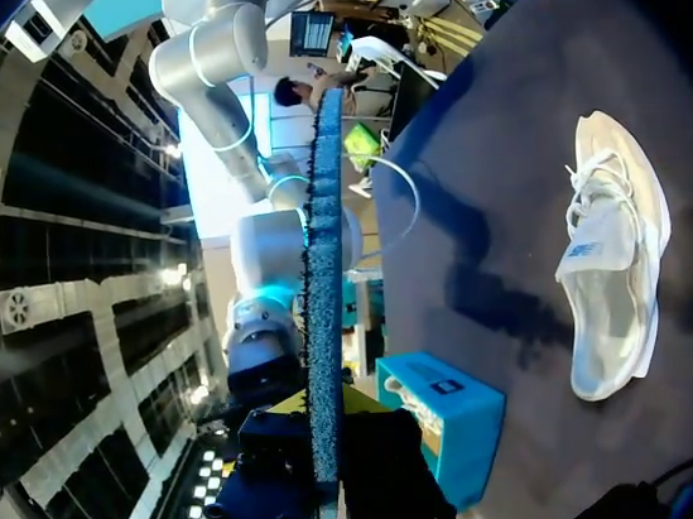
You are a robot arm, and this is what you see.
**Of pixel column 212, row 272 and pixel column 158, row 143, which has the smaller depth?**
pixel column 212, row 272

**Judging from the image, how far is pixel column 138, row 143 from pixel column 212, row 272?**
around 4.36 m

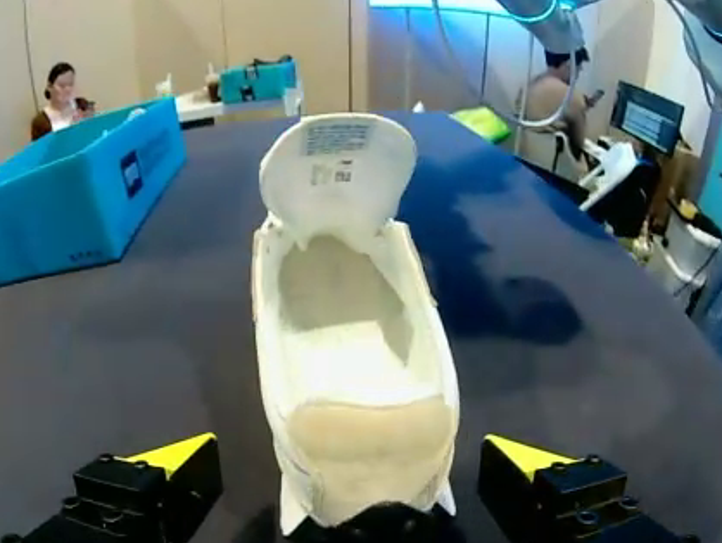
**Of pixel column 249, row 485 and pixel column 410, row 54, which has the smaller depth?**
pixel column 249, row 485

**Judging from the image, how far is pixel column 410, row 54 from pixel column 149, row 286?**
around 2.04 m

